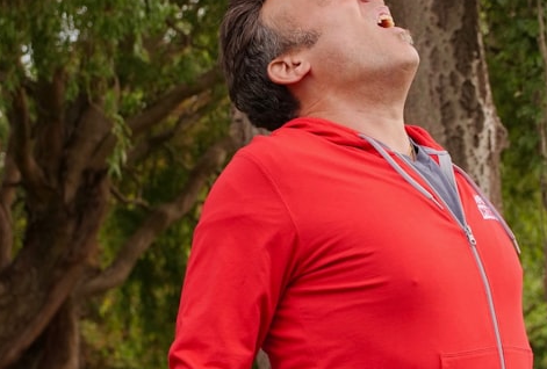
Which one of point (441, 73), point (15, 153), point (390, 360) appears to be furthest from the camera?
point (15, 153)

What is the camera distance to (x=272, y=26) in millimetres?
2107

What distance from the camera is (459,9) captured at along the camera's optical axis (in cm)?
414

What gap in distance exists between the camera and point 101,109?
8.89m

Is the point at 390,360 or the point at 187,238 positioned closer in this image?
the point at 390,360

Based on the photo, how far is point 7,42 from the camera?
24.5 ft

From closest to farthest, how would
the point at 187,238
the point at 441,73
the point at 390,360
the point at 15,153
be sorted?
the point at 390,360 → the point at 441,73 → the point at 15,153 → the point at 187,238

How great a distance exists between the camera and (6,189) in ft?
37.8

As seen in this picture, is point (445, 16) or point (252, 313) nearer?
point (252, 313)

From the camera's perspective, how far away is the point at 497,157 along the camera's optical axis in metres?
4.26

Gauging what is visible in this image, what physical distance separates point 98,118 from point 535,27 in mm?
6493

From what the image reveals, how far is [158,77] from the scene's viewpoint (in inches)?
394

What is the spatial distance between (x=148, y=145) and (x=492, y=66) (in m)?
4.55

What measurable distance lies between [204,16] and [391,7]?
215 inches

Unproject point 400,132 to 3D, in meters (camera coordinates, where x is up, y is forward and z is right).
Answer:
(0.09, 2.05, 0.21)

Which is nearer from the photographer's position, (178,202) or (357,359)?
(357,359)

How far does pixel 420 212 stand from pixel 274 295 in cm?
26

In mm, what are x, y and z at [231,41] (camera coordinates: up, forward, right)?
(255, 2176, -74)

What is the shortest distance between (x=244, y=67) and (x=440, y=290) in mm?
600

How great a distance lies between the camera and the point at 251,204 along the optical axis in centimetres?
179

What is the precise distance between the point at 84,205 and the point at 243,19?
9.21 metres

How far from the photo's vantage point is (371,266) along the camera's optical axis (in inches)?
69.2

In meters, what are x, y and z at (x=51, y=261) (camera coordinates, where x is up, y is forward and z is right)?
(-0.68, 11.02, -1.95)
